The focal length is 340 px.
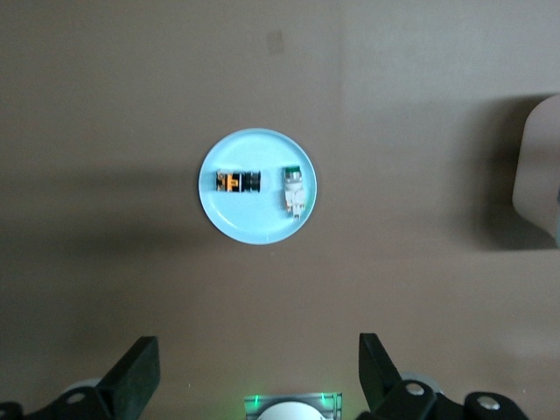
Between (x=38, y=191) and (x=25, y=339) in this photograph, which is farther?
(x=25, y=339)

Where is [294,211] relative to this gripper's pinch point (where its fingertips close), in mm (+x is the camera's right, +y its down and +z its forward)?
(28, -65, 362)

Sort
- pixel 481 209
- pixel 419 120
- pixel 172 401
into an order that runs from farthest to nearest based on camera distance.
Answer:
pixel 172 401 > pixel 481 209 > pixel 419 120

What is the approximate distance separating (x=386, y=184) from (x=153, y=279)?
1.424ft

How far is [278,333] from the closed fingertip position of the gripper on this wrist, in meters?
0.499

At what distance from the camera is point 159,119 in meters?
0.520

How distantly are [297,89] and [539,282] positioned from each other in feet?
1.798

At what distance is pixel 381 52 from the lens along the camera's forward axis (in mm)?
493

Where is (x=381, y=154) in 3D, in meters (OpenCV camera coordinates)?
(0.156, -0.093, 0.538)

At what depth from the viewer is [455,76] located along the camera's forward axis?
0.504 meters

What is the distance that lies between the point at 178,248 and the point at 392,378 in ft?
1.694

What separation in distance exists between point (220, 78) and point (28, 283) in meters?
0.496

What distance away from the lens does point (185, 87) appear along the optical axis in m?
0.507

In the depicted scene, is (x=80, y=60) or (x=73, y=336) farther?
(x=73, y=336)

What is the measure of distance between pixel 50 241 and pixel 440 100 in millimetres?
681

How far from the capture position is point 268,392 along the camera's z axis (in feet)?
2.224

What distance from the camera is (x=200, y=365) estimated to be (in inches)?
25.85

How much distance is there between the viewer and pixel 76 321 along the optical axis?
0.625 m

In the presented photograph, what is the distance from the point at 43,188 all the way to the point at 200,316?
13.44 inches

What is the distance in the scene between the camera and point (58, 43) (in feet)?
1.599

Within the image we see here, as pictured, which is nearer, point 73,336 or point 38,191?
point 38,191

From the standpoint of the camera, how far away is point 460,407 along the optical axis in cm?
10.3

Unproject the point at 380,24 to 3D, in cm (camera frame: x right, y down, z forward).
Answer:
(14.0, -27.0, 48.3)

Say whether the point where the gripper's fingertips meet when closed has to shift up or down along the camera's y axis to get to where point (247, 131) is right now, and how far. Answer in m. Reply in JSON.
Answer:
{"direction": "up", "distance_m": 0.185}

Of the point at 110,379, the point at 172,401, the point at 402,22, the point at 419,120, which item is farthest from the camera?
the point at 172,401

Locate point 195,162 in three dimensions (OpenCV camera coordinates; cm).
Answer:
(-13.9, -8.1, 54.0)

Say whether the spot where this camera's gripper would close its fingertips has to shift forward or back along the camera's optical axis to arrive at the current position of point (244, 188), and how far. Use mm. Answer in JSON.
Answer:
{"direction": "forward", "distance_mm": 368}
